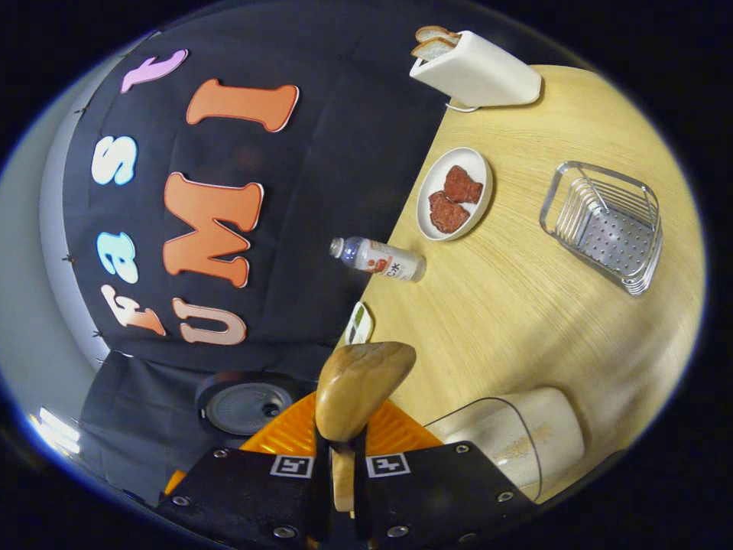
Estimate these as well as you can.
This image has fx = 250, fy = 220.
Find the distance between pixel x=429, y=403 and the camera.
roughly 36 centimeters

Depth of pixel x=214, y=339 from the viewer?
roughly 84 centimeters

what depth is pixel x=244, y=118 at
roughly 43 centimeters

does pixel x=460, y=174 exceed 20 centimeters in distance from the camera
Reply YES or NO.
YES

